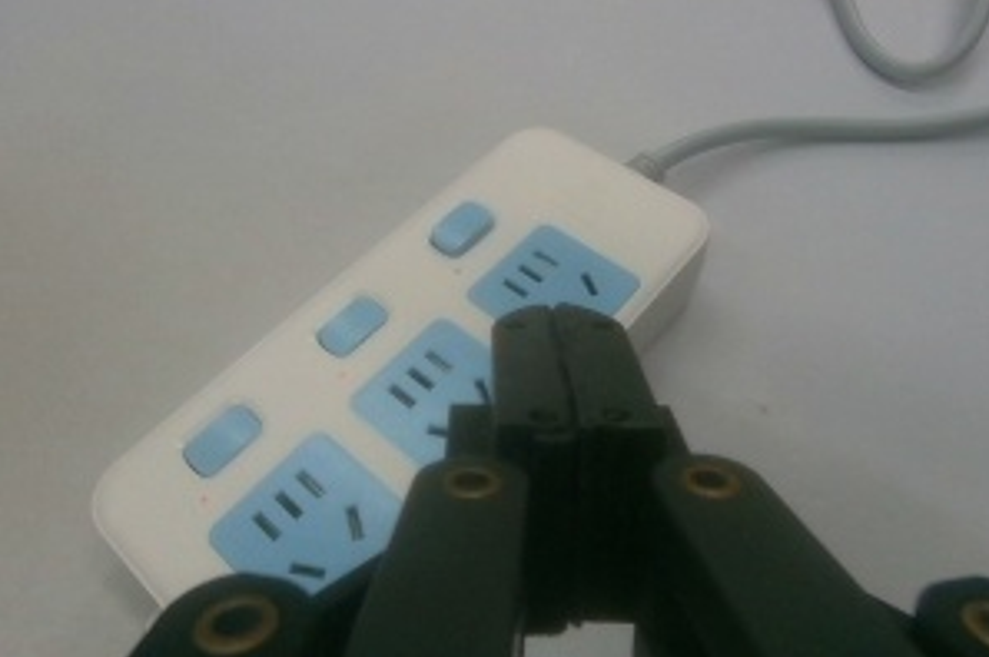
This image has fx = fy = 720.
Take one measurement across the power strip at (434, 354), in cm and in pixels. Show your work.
Physical size ≈ 16.5 cm
Opposite edges: (147, 584), (650, 182)
Size in pixels = √((650 - 147)² + (584 - 182)²) = 644 px
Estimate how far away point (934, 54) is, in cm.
28.4
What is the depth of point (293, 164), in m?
0.265
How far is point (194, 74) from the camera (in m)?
0.298
